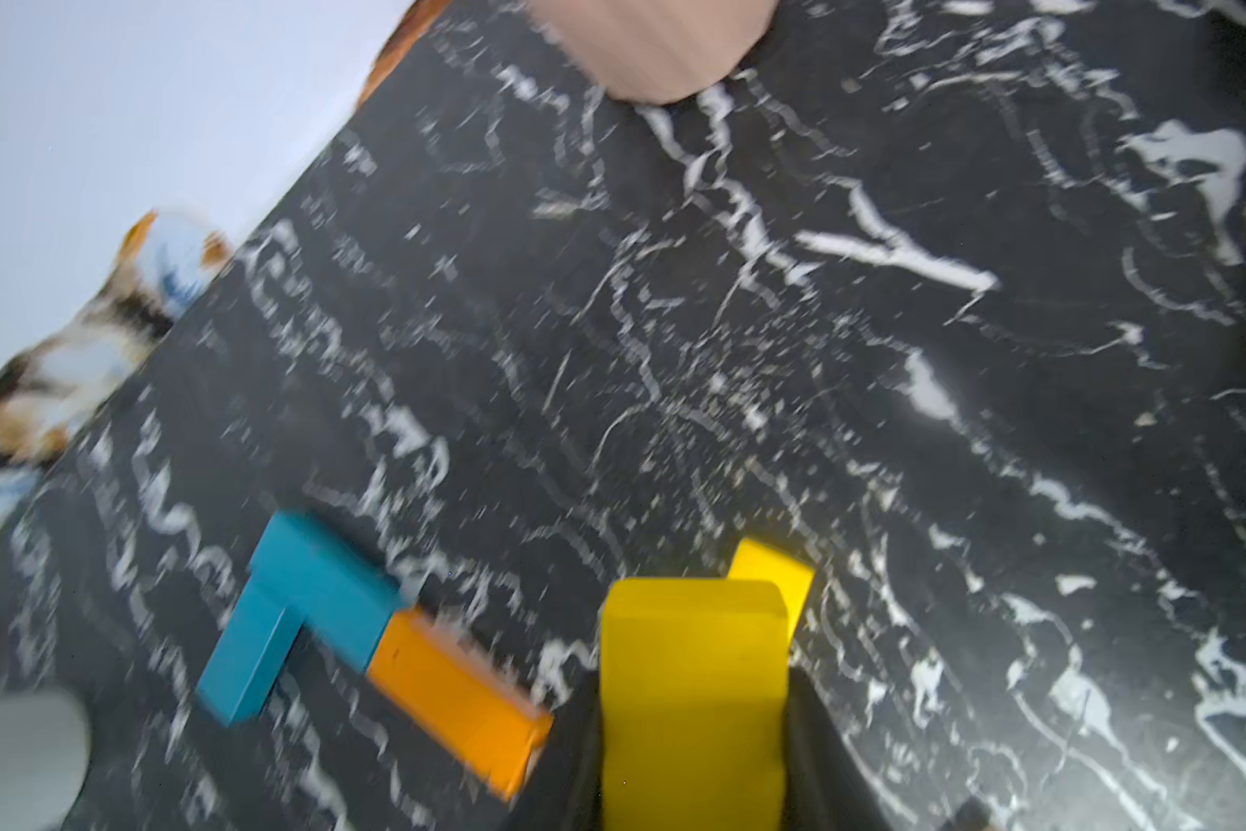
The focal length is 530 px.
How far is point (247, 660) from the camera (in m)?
0.254
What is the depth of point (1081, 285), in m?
0.199
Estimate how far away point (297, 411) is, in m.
0.291
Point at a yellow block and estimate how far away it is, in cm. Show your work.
Location: (695, 637)
Endpoints: (604, 732), (782, 732)
Apparent size = 782 - 604 = 178 px
True size ≈ 2.7 cm
Distance = focal length × true size / apparent size = 530 × 2.7 / 178 = 8.0 cm
